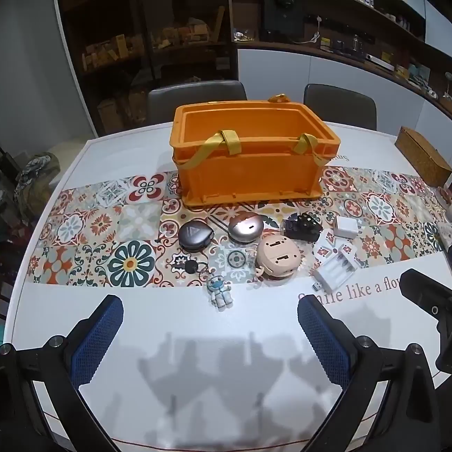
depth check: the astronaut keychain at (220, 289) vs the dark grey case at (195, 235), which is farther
the dark grey case

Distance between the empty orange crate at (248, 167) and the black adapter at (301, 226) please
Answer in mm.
approximately 136mm

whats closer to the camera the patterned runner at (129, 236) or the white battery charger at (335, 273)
the white battery charger

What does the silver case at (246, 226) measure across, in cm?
approximately 5.9cm

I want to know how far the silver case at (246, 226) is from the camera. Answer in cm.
approximately 35.0cm

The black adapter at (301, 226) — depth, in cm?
approximately 34.1cm

